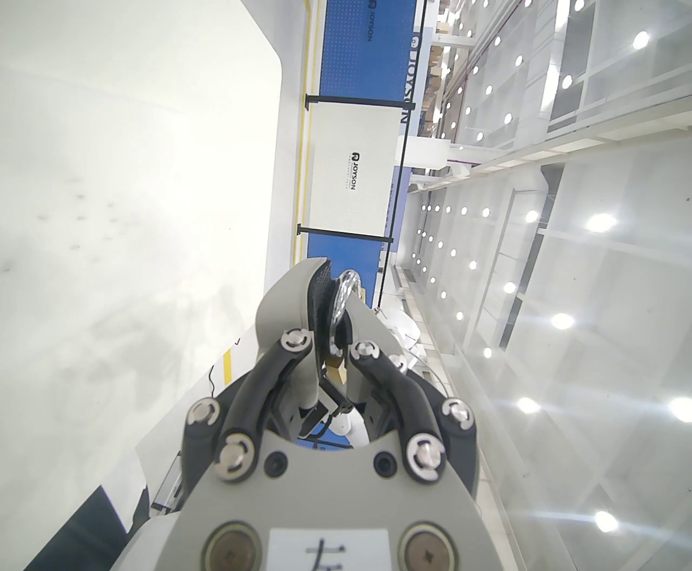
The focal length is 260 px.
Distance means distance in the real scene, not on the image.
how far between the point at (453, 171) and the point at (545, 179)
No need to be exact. approx. 3.3 m
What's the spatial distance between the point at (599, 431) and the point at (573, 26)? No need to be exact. approx. 9.4 m
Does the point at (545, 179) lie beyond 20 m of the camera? no
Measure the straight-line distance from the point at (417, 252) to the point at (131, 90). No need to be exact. approx. 12.6 m
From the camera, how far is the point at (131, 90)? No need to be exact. approx. 0.2 m
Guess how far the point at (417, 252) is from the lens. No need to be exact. approx. 12.1 m
